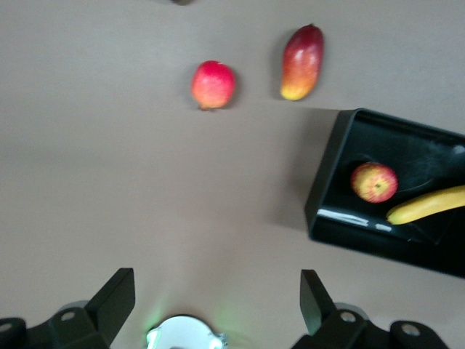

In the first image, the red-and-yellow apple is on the right.
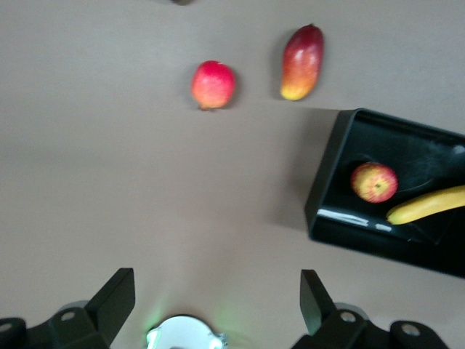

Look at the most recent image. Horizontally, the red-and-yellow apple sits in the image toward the right.
